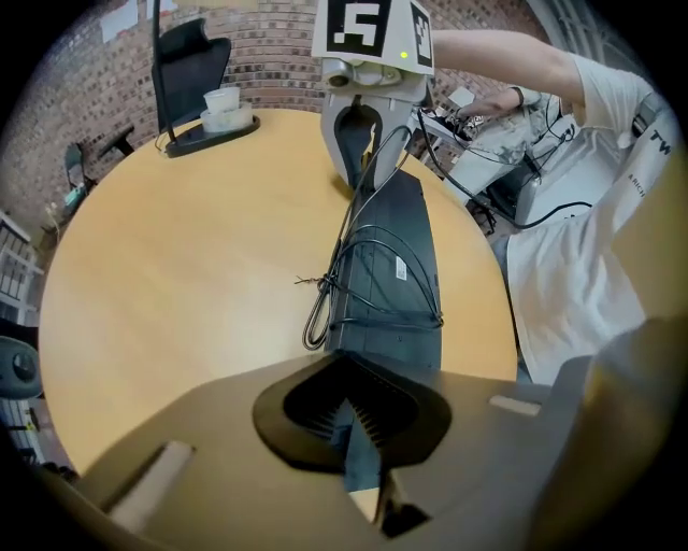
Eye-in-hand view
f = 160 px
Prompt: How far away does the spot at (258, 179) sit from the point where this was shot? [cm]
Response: About 21.4 cm

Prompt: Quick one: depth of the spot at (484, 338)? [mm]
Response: About 209 mm

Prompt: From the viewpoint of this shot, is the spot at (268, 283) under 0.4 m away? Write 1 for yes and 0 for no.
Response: 1

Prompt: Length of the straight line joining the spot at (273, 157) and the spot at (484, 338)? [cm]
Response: About 47.9 cm

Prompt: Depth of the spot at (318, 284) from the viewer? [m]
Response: About 0.175 m

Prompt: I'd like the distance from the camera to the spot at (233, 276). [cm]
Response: About 15.6 cm

